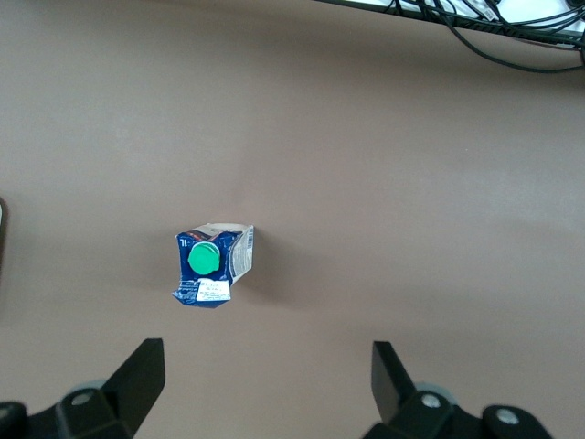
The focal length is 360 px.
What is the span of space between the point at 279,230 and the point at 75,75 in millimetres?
402

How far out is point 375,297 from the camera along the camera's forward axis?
1.869ft

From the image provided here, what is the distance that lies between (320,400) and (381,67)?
21.41 inches

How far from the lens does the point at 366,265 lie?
56.7 centimetres

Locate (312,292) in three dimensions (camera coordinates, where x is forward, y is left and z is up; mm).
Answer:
(569, -28, -114)

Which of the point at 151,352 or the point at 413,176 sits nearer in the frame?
the point at 151,352

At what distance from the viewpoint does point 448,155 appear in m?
0.558

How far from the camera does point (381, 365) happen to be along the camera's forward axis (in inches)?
5.03

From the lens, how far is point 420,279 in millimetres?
569

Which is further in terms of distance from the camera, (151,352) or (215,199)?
(215,199)

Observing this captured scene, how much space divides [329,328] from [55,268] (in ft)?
1.487

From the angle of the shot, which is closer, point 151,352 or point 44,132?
point 151,352

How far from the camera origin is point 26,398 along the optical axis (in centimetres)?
57.6

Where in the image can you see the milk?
(212, 265)

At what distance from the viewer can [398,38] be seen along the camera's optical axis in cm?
54.9

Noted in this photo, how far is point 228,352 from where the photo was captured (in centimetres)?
57.4

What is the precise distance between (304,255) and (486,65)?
41.5 centimetres

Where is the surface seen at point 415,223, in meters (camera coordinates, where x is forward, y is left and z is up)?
(0.564, -0.192, -0.004)
